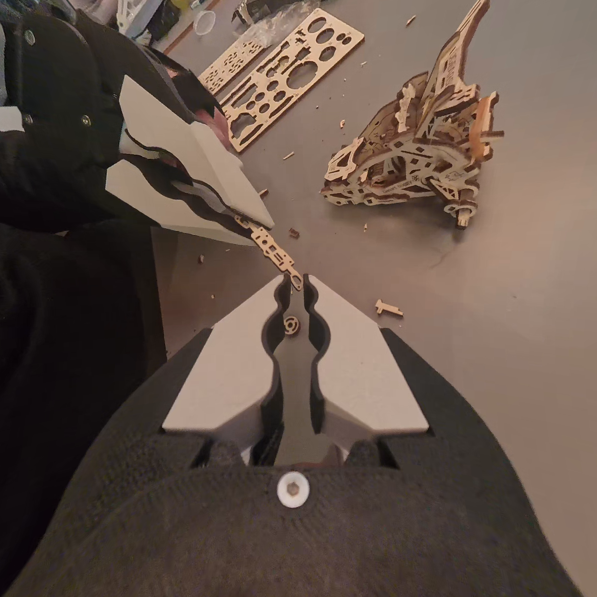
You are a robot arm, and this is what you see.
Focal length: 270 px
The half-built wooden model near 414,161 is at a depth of 5.8in.
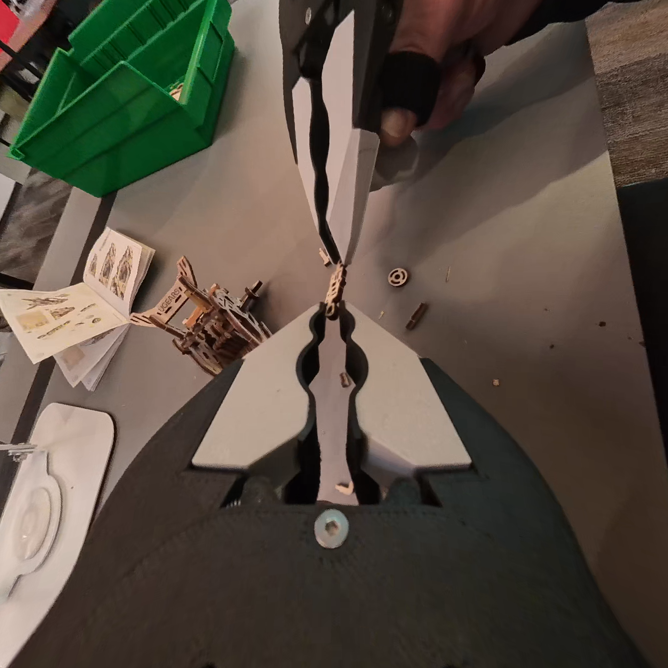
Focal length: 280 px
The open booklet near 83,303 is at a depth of 13.9in.
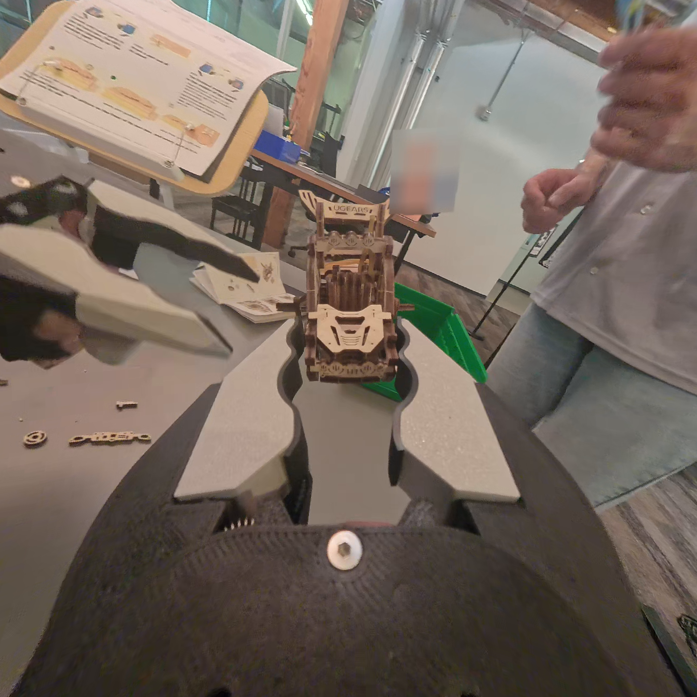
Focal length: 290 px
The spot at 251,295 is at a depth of 21.9in.
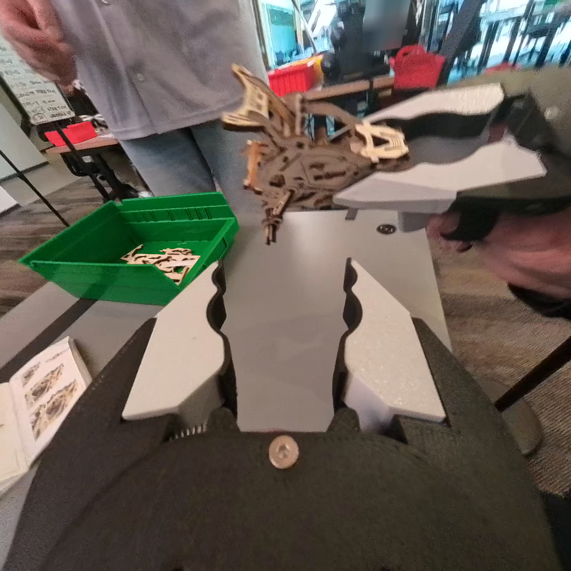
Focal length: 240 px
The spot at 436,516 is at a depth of 1.6in.
